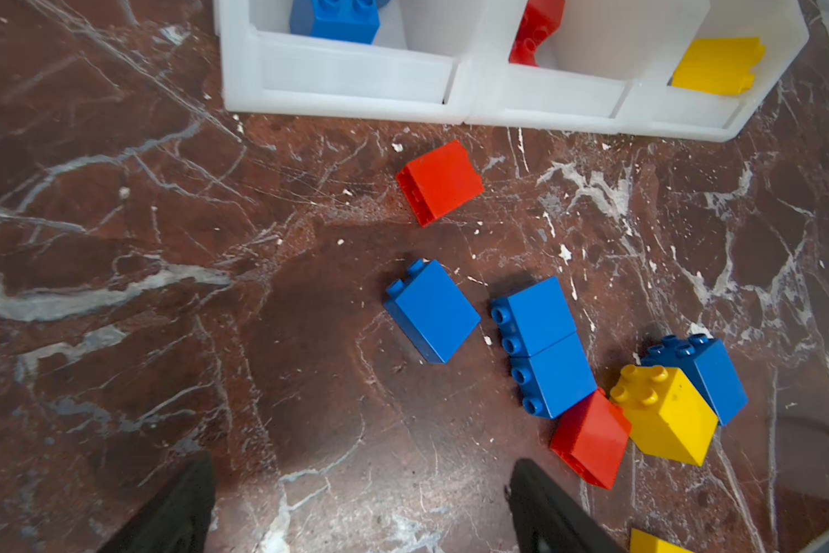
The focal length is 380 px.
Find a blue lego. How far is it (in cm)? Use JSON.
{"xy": [427, 307], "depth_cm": 18.5}
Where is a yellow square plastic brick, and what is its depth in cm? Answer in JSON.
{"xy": [672, 418], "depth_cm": 20.5}
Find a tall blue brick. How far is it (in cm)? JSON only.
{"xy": [698, 355], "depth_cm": 22.2}
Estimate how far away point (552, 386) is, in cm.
20.1
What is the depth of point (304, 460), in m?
0.167
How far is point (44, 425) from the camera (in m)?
0.139
